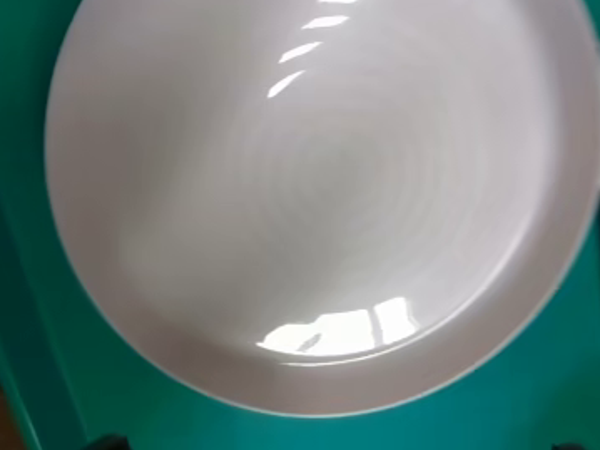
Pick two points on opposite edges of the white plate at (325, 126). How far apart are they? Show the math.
Physical size ≈ 18.6 cm
Opposite edges: (49, 192), (595, 192)
Apparent size = 595 − 49 = 546 px
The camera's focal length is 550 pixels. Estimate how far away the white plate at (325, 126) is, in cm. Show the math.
Distance from the camera = focal length × physical size ÷ apparent size = 550 × 18.6 ÷ 546 = 18.7 cm
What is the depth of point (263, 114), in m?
0.184
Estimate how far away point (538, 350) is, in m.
0.250
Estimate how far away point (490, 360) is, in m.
0.248
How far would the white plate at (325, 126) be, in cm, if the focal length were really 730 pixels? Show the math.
Distance from the camera = focal length × physical size ÷ apparent size = 730 × 18.6 ÷ 546 = 24.9 cm
